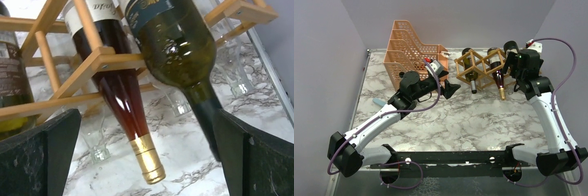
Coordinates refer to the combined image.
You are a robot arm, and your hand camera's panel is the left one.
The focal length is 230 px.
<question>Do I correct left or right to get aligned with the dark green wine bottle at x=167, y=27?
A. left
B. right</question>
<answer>B.</answer>
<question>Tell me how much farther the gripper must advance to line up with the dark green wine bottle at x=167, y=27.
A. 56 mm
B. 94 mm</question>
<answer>B.</answer>
